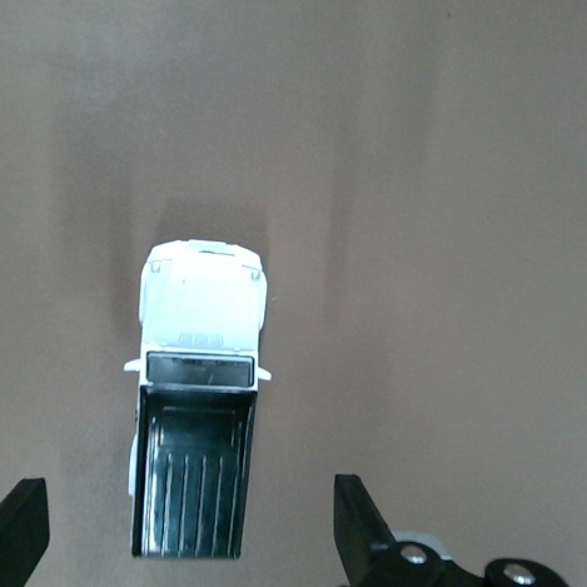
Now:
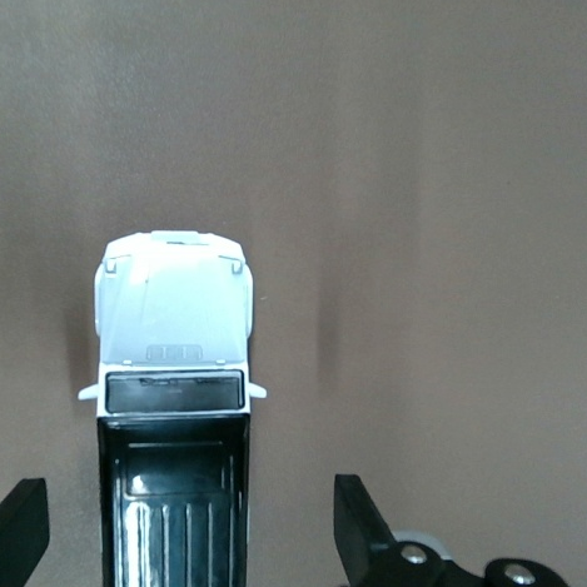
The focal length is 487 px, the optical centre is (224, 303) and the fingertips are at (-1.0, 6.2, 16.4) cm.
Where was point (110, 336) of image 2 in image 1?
[152, 322]
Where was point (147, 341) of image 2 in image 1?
[180, 328]
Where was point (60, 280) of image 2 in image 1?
[112, 274]
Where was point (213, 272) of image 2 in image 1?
[235, 277]
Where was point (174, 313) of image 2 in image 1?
[205, 310]
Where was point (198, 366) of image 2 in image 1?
[219, 351]
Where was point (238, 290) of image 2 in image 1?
[255, 293]
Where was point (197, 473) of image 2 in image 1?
[213, 433]
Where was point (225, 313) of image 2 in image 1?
[243, 311]
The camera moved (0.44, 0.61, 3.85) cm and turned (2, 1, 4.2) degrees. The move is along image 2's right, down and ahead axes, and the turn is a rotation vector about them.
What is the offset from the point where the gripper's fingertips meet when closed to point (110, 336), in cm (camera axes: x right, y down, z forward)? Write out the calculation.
Match in image 1: (152, 322)
Lens distortion: small
Corrected for the turn = (152, 322) rotated by (-2, -1, -4.2) degrees = (145, 345)
Disparity in x = 145 - 110 = 35 px
Pixels from centre = 145 - 224 = -79 px
Depth = (focal length × move right - pixels from centre × move ahead) / disparity = (487 × 0.44 - (-79) × 3.85) / 35 = (214.28 - (-304.15)) / 35 = 518.43 / 35 = 14.8 cm
Right of the camera = (x - centre x) × depth / focal length = (110 - 224) × 14.8 / 487 = -3.5 cm
Down from the camera = (y - centre y) × depth / focal length = (336 - 303) × 14.8 / 487 = 1.0 cm
From the fingertips = (right, down, depth) - fingertips = (-3.5, 1.0, 14.8) - (-1.0, 6.2, 16.4) = (-2.5, -5.2, -1.6) cm
Between the fingers? no
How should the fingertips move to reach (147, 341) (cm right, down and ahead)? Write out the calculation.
Match in image 1: (180, 328)
Lens distortion: small
Corrected for the turn = (180, 328) rotated by (-2, -1, -4.2) degrees = (174, 349)
Disparity in x = 174 - 147 = 27 px
Pixels from centre = 174 - 224 = -50 px
Depth = (focal length × move right - pixels from centre × move ahead) / disparity = (487 × 0.44 - (-50) × 3.85) / 27 = (214.28 - (-192.5)) / 27 = 406.78 / 27 = 15.1 cm
Right of the camera = (x - centre x) × depth / focal length = (147 - 224) × 15.1 / 487 = -2.4 cm
Down from the camera = (y - centre y) × depth / focal length = (341 - 303) × 15.1 / 487 = 1.2 cm
From the fingertips = (right, down, depth) - fingertips = (-2.4, 1.2, 15.1) - (-1.0, 6.2, 16.4) = (-1.4, -5.0, -1.3) cm
Between the fingers? no
